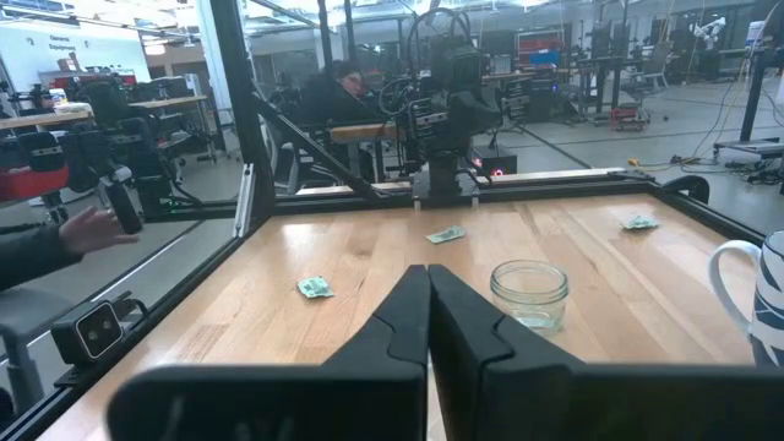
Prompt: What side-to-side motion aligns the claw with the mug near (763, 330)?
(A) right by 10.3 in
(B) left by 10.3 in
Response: (A)

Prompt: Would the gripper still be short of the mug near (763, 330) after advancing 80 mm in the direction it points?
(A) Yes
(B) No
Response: (A)

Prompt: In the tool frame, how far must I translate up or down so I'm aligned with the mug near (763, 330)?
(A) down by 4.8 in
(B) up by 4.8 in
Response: (A)

